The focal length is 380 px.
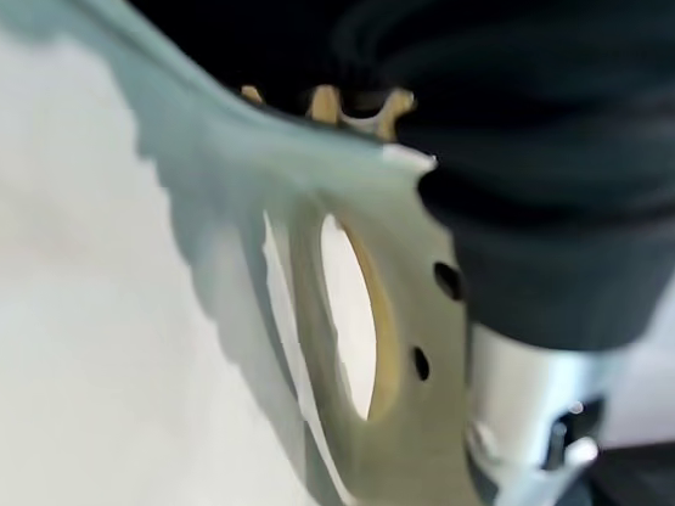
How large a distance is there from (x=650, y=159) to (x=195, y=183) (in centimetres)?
7.7

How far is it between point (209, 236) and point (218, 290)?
0.013 metres

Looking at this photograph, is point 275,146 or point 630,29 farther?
point 275,146

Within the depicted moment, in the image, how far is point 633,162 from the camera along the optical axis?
41mm

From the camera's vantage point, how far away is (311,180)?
3.85 inches

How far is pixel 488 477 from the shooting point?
0.070 m

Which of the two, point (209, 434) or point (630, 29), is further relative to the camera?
point (209, 434)

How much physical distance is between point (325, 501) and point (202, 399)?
0.268 feet

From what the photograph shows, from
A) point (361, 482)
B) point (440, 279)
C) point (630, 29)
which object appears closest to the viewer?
point (630, 29)

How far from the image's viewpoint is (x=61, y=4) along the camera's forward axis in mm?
60

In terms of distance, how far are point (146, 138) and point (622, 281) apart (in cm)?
8.1

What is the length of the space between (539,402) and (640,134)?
0.042m

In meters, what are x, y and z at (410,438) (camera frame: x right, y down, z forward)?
(0.027, 0.068, 0.135)

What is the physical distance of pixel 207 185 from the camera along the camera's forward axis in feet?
0.280

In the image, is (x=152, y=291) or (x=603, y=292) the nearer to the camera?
(x=603, y=292)

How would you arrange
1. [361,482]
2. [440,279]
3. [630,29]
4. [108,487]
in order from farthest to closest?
[361,482] → [440,279] → [108,487] → [630,29]

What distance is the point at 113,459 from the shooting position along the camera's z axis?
6.4 centimetres

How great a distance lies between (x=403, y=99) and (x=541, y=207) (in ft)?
0.115

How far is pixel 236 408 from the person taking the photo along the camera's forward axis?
91 millimetres

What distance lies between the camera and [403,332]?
0.460ft

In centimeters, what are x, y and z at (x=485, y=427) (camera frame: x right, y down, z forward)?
(2.7, 3.2, 6.6)

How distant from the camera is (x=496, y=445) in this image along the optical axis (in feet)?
0.217

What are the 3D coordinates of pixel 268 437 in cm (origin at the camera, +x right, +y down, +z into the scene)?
(-1.8, 4.9, 9.8)
